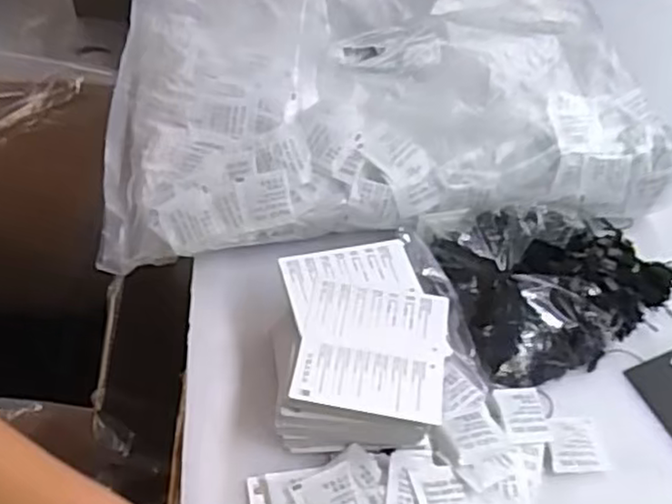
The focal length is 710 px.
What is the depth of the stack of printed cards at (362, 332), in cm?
47.4
